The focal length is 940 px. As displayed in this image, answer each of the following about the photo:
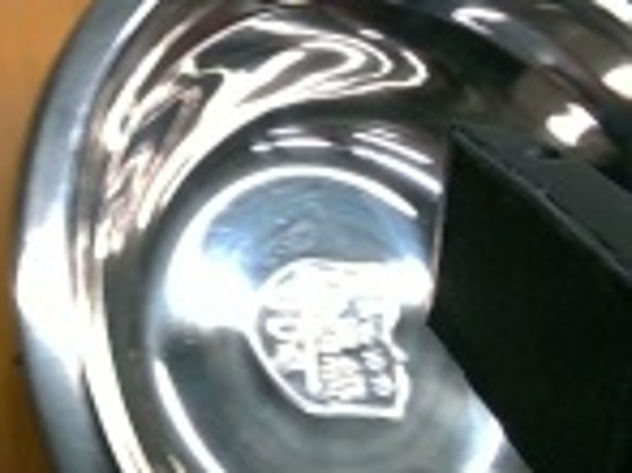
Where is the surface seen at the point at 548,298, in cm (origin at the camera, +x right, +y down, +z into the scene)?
(2.0, 0.5, 9.0)

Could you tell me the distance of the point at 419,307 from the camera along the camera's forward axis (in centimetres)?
19.1

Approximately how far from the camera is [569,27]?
0.179 metres

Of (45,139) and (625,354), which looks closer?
(625,354)

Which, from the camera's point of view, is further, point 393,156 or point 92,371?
point 393,156

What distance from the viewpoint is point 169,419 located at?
0.162 metres

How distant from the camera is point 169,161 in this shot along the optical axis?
0.542 feet

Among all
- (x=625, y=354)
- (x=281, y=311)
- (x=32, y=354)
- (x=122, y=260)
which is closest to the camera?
(x=625, y=354)

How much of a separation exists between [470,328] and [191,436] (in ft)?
0.242

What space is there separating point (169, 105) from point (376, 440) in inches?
2.79

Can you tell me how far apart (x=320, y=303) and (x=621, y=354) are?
106 mm

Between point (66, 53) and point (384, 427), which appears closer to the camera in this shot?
point (66, 53)

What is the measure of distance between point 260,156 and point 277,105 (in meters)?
0.010

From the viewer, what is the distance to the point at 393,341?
0.187m

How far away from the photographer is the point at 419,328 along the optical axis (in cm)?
19.0

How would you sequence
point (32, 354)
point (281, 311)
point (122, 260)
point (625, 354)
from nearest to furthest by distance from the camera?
point (625, 354), point (32, 354), point (122, 260), point (281, 311)

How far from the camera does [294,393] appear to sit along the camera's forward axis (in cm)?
17.5

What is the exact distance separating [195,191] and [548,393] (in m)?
0.093

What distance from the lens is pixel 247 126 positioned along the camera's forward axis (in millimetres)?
176

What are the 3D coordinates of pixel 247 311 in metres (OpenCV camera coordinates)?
(-0.013, 0.014, 0.176)

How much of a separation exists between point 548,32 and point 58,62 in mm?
95

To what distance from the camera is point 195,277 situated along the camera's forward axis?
0.171 m

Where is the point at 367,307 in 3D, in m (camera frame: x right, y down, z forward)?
(0.009, 0.013, 0.187)
